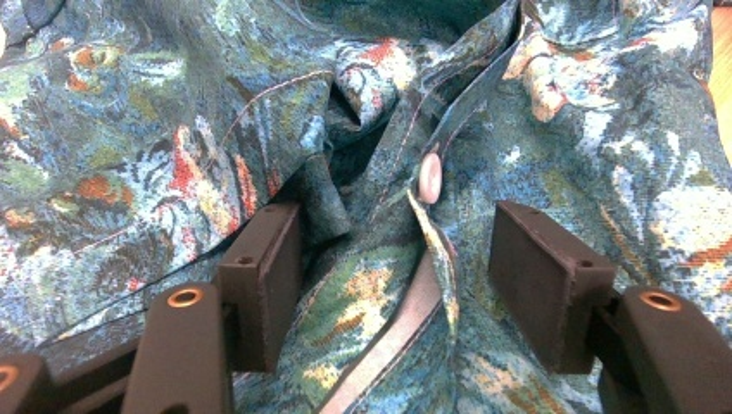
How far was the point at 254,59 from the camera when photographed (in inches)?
3.62

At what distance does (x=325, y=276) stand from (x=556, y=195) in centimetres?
6.7

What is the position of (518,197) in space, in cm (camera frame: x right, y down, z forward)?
(4.2, -0.3, 10.3)

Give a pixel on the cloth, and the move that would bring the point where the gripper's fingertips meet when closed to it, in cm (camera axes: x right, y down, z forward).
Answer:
[171,130], offset (-5.9, -2.7, -1.9)

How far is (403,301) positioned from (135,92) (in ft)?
0.29

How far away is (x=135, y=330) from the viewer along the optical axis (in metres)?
0.09

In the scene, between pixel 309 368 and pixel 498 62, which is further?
pixel 498 62

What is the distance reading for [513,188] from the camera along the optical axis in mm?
103

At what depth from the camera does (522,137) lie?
0.11m

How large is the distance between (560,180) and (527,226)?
35 mm

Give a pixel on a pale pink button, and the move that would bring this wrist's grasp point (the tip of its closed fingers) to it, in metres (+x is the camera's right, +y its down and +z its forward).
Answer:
(430, 178), offset (0.006, -0.014, -0.021)

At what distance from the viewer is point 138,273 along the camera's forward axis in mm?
90

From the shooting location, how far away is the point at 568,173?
0.10 meters

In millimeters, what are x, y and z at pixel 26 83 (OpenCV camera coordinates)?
(-89, -32, 97)

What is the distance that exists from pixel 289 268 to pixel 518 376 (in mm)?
56

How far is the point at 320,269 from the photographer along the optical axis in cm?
8.8

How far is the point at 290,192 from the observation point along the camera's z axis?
0.293 feet

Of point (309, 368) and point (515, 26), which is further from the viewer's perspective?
point (515, 26)
